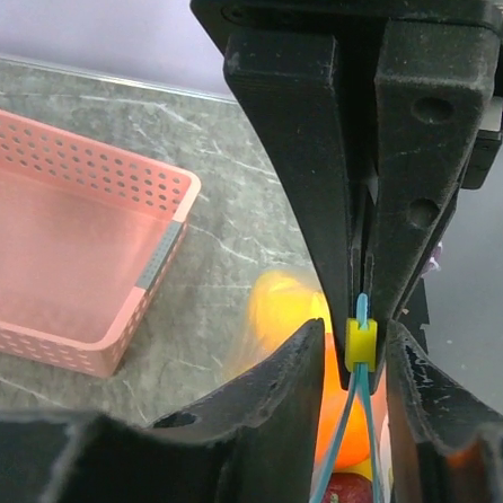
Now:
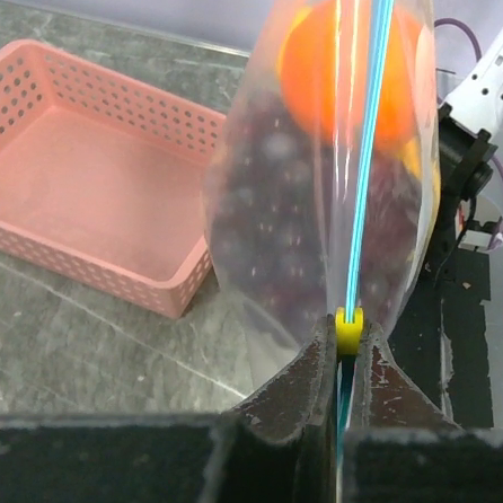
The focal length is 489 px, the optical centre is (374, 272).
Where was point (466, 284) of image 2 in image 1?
[405, 310]
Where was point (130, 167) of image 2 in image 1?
[39, 216]
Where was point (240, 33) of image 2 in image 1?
[149, 64]
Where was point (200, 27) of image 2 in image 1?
[105, 60]
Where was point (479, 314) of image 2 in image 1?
[421, 338]
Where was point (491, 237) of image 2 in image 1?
hidden
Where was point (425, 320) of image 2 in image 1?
hidden
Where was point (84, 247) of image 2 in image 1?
out of view
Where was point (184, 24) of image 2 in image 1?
[87, 57]
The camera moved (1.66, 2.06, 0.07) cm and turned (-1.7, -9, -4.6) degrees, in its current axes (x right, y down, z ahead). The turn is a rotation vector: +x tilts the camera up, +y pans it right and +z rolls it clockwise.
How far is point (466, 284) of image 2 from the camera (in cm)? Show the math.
Match in image 1: (405, 310)
Lens distortion: small
Corrected for the turn = (405, 310) rotated by (1.7, 9, 4.6) degrees = (481, 302)
Disparity in y = 302 − 284 = 18 px
Pixels from centre = 302 − 272 = 30 px
Depth = (focal length × move down − pixels from centre × move ahead) / disparity = (489 × 2.06 − 30 × 0.07) / 18 = (1007.34 − 2.1) / 18 = 1005.24 / 18 = 55.8 cm
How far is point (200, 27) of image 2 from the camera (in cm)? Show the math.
Match in image 1: (105, 60)
Lens distortion: small
Corrected for the turn = (105, 60) rotated by (1.7, 9, 4.6) degrees = (212, 41)
Disparity in y = 41 − 27 = 14 px
Pixels from centre = 41 − 272 = -231 px
Depth = (focal length × move down − pixels from centre × move ahead) / disparity = (489 × 2.06 − (-231) × 0.07) / 14 = (1007.34 − (-16.17)) / 14 = 1023.51 / 14 = 73.1 cm
